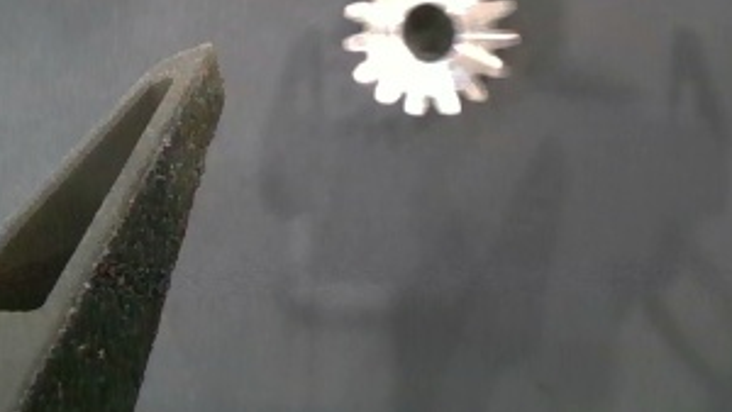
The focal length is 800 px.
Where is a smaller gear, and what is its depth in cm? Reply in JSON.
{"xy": [433, 40], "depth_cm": 20.4}
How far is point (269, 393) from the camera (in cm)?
24.6
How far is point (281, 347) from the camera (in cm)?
24.3
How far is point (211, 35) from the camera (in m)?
0.226
